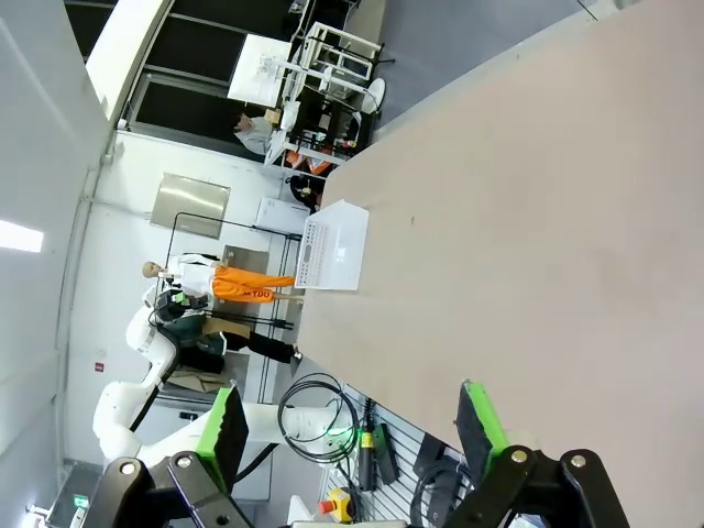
**Question:** Tell me the distance from the viewpoint to the surface at (x=185, y=462). Answer in a sentence.
**Answer:** The range from the camera to the surface at (x=185, y=462) is 0.10 m.

**Question:** What is the true 3D distance from the surface at (x=97, y=138) to the surface at (x=83, y=208)? Answer in a sentence.
**Answer:** The estimated distance from the surface at (x=83, y=208) to the surface at (x=97, y=138) is 0.77 m.

**Question:** Give me the range from the camera to the surface at (x=303, y=359). Answer in a sentence.
**Answer:** By my estimate, the surface at (x=303, y=359) is 3.83 m from the camera.

**Question:** What depth would a depth sensor at the camera report for the surface at (x=339, y=54)? Tell me briefly.
**Answer:** The surface at (x=339, y=54) sits 3.32 m from the camera.

**Question:** What's the camera's distance to the surface at (x=97, y=138)? Answer in a sentence.
**Answer:** Along the camera's viewing axis, the surface at (x=97, y=138) is 3.45 m out.

**Question:** How far does the camera sit from the surface at (x=83, y=208)? Answer in a sentence.
**Answer:** Relative to the camera, the surface at (x=83, y=208) sits at a depth of 3.56 m.

**Question:** The surface at (x=185, y=462) from the surface at (x=493, y=83), distance? Answer in a sentence.
**Answer:** Between the surface at (x=185, y=462) and the surface at (x=493, y=83), the distance is 0.67 m.

**Question:** Estimate depth: the surface at (x=153, y=432). Answer in a sentence.
**Answer:** From the viewpoint of this photo, the surface at (x=153, y=432) is 3.78 m away.

